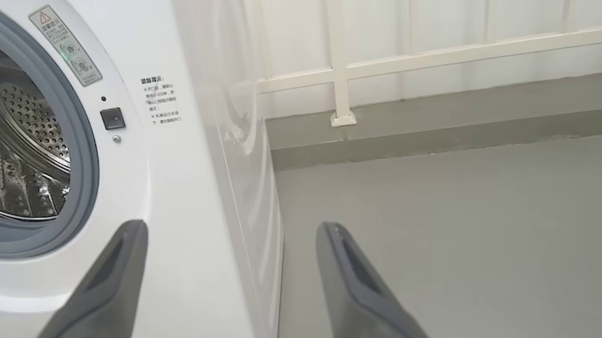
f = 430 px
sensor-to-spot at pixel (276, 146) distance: 1.3 meters
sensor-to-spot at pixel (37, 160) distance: 0.8 meters
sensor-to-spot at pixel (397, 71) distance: 1.4 meters
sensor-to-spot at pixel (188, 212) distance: 0.4 meters
